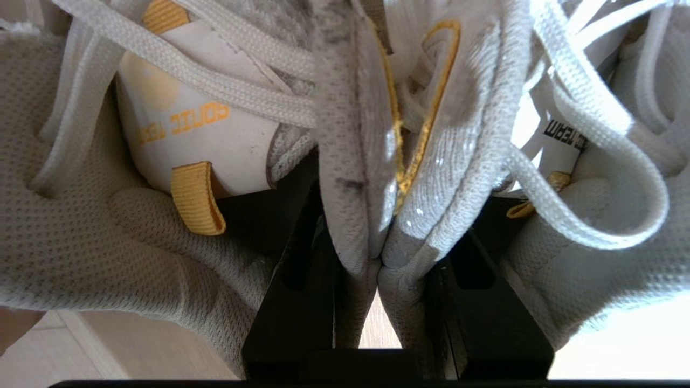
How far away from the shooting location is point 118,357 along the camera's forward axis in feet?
0.91

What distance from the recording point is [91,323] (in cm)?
26.2

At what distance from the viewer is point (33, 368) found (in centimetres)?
28.0

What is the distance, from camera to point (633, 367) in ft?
0.82

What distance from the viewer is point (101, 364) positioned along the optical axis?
0.919 feet

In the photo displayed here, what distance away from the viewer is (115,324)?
0.866 feet

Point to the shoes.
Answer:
(377, 134)
